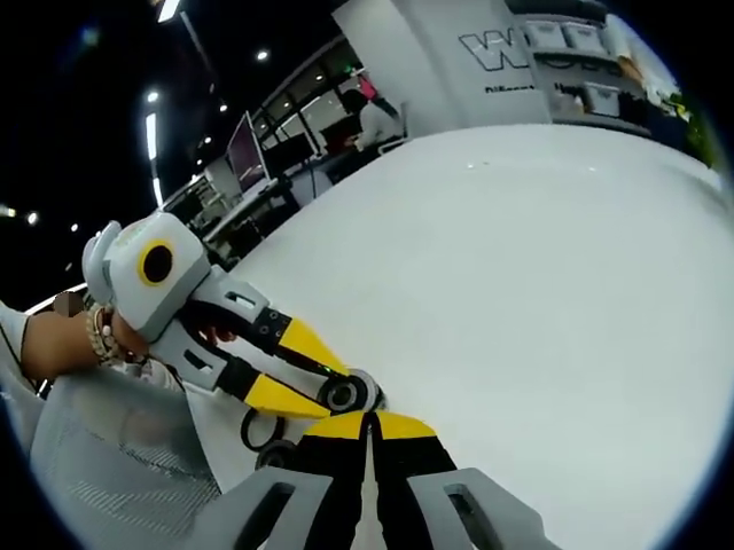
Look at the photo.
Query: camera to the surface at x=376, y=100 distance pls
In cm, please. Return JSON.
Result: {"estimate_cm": 181.8}
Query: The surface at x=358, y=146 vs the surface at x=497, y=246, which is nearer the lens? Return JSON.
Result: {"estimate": "surface at x=497, y=246"}
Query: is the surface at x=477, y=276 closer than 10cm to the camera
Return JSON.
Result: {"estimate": false}
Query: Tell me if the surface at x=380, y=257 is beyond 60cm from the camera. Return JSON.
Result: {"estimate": false}
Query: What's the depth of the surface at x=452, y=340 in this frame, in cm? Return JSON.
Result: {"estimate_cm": 15.4}
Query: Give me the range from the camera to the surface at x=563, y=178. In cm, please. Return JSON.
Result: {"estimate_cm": 24.5}
